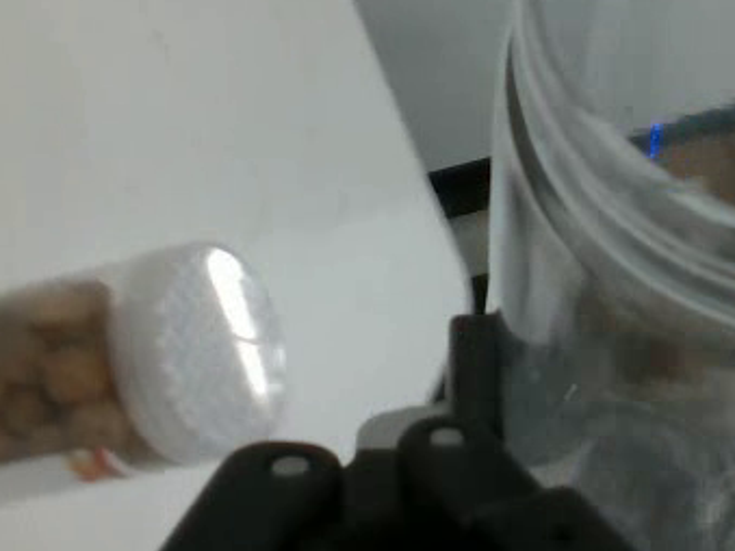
<question>Depth check: which is nearer the camera, pixel 475,372 or pixel 59,515?</question>
<answer>pixel 475,372</answer>
<question>Depth check: which is nearer the camera, pixel 413,18 or pixel 159,317?</question>
<answer>pixel 159,317</answer>
<question>Depth check: which is nearer the camera, pixel 85,139 or pixel 9,404?</question>
<answer>pixel 9,404</answer>
<question>How far off is pixel 9,404 from pixel 59,515?</question>
<answer>114 millimeters</answer>
<question>Can you tell how far pixel 421,59 is from the camera?</question>
<answer>1174 millimeters</answer>
